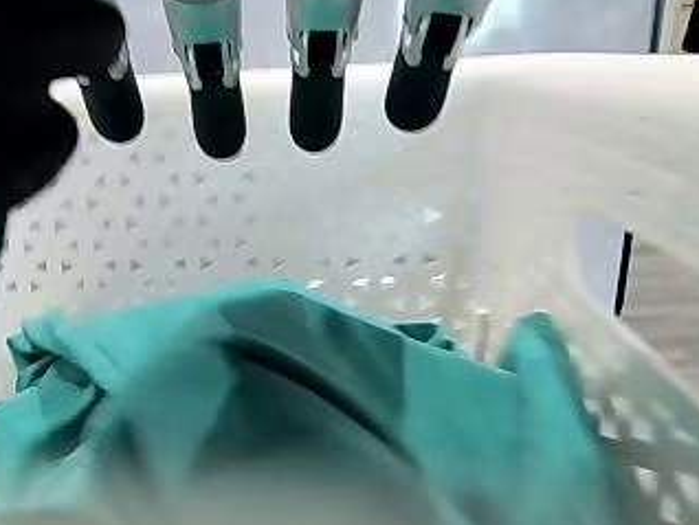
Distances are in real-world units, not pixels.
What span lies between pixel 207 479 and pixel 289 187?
0.563 ft

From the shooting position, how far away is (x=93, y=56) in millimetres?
63

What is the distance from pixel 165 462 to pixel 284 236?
164mm

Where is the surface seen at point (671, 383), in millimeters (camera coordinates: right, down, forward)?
(70, 27, 162)

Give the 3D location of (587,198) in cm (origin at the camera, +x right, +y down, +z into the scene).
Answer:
(6.5, -1.7, 20.5)

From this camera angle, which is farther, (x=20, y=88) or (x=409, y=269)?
(x=409, y=269)

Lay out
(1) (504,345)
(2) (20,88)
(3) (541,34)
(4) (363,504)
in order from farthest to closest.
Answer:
(3) (541,34) → (1) (504,345) → (4) (363,504) → (2) (20,88)

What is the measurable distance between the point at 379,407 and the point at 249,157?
15.6 cm

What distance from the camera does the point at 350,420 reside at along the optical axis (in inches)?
6.40

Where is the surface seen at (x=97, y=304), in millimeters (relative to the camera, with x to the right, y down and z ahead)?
(-114, 18, 300)

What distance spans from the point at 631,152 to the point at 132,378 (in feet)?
0.45

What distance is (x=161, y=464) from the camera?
5.86 inches

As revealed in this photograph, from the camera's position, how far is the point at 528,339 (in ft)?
0.68

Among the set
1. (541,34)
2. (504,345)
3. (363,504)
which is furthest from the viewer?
(541,34)

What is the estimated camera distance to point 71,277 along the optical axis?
11.73 inches

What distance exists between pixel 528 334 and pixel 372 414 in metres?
0.07

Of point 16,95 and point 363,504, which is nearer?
point 16,95

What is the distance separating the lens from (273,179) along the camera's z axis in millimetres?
296

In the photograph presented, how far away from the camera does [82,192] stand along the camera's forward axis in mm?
290

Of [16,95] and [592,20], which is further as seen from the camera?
[592,20]

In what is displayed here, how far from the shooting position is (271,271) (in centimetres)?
30.4

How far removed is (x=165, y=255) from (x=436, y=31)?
20.0 cm

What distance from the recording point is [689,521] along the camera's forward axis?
14.4cm
